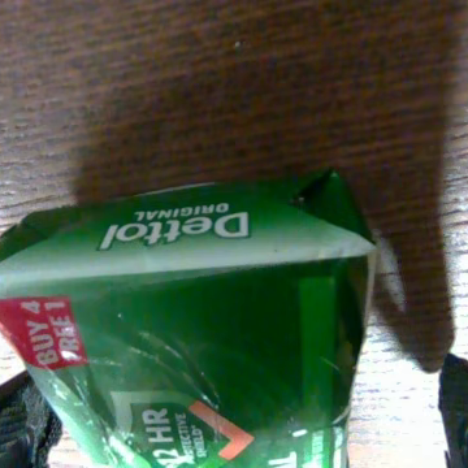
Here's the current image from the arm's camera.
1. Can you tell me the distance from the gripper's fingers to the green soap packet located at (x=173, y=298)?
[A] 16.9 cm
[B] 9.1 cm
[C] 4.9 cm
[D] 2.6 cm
[C] 4.9 cm
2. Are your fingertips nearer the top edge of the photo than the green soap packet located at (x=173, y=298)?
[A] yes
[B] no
[B] no
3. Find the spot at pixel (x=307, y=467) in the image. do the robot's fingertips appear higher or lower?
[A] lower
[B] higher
[B] higher
